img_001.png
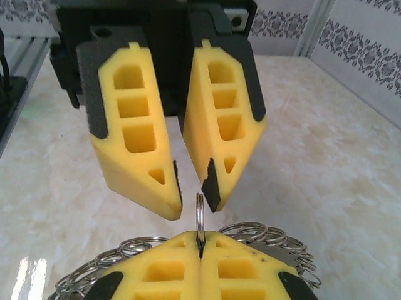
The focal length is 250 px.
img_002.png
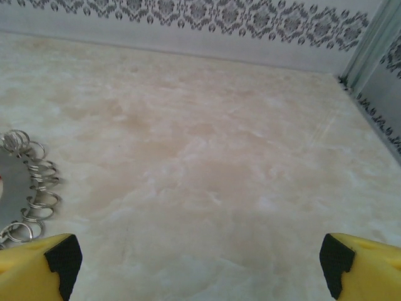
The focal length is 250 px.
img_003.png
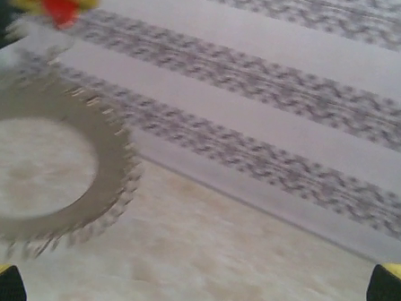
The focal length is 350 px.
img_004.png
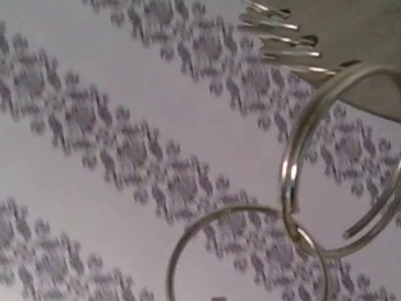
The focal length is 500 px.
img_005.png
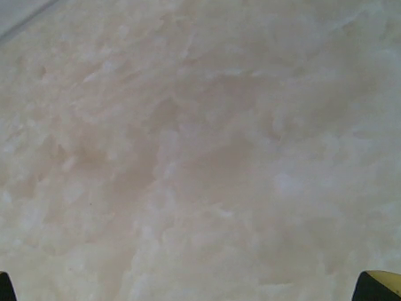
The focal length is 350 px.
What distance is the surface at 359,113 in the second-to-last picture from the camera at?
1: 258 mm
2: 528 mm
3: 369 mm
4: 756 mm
2
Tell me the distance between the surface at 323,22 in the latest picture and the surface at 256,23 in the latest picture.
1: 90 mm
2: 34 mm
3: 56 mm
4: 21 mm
3
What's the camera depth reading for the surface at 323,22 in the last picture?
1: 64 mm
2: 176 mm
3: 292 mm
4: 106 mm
3
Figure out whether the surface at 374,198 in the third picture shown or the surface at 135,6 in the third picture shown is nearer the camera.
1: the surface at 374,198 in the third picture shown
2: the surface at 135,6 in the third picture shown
1
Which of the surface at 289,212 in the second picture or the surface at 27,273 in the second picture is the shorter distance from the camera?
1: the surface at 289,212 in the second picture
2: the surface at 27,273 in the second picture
2
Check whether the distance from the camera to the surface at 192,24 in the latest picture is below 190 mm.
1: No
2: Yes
1
